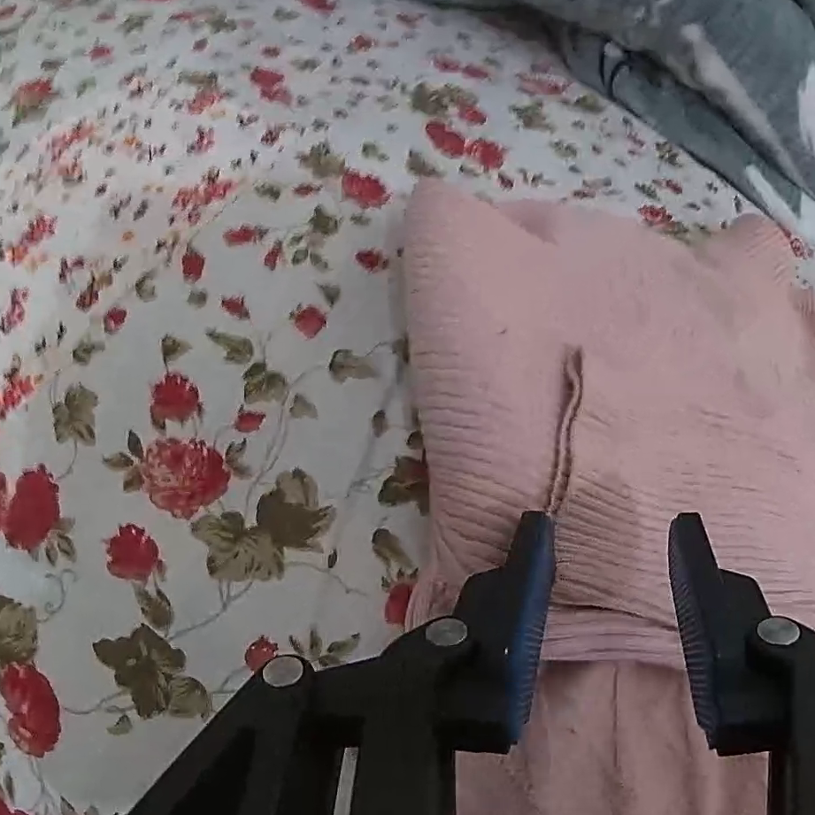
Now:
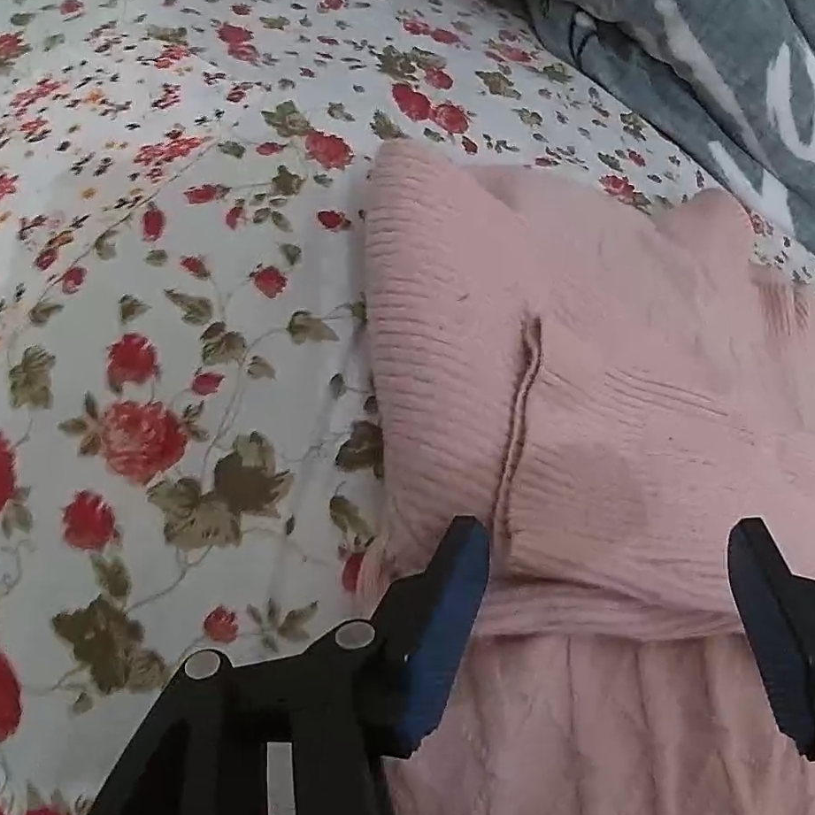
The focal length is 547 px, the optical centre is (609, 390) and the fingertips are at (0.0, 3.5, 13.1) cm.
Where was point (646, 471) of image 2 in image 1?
[688, 500]
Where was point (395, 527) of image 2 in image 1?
[442, 556]
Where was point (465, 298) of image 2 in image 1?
[504, 332]
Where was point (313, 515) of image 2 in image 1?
[356, 548]
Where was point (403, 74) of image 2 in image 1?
[436, 112]
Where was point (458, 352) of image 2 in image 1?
[500, 385]
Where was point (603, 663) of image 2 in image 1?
[648, 693]
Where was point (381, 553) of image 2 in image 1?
[432, 579]
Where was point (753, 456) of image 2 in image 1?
[797, 481]
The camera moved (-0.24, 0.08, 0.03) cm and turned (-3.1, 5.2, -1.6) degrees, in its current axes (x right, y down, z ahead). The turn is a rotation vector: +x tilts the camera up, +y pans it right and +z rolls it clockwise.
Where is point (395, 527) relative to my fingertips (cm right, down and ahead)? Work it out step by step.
Match in image 1: (442, 556)
Lens distortion: too large to triangulate
Depth by eye ~ 11.7 cm
Right of the camera ~ -4.9 cm
Down from the camera ~ 3.2 cm
Offset = (right, down, depth) - fingertips = (-4.9, 3.2, 11.7) - (0.0, 3.5, 13.1) = (-4.9, -0.3, -1.4) cm
Between the fingers? maybe
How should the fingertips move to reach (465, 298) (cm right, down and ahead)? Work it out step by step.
Match in image 1: (504, 332)
Lens distortion: too large to triangulate
Depth by eye ~ 14.1 cm
Right of the camera ~ -3.9 cm
Down from the camera ~ -2.5 cm
Offset = (right, down, depth) - fingertips = (-3.9, -2.5, 14.1) - (0.0, 3.5, 13.1) = (-3.9, -6.0, 1.0) cm
Between the fingers? no
